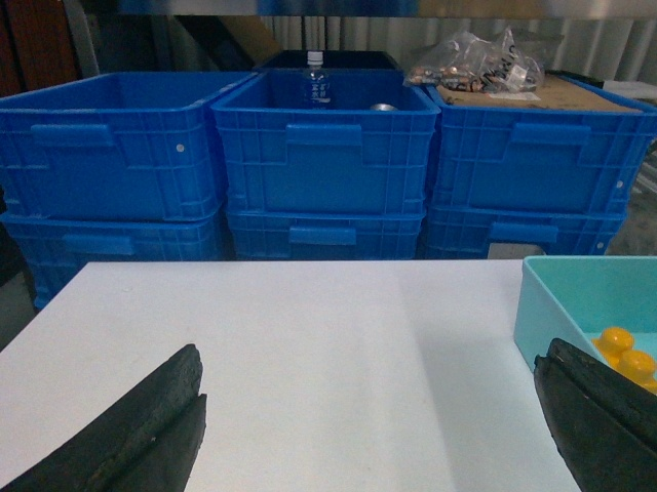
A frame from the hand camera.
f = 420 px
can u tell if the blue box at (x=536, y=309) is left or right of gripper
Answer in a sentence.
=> Relative to my fingers, the blue box at (x=536, y=309) is on my right.
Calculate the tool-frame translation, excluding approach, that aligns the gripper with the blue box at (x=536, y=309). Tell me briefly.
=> It's 18.5 centimetres right and 17.9 centimetres down.
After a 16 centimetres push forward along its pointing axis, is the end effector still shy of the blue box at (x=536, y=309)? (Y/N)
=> Y
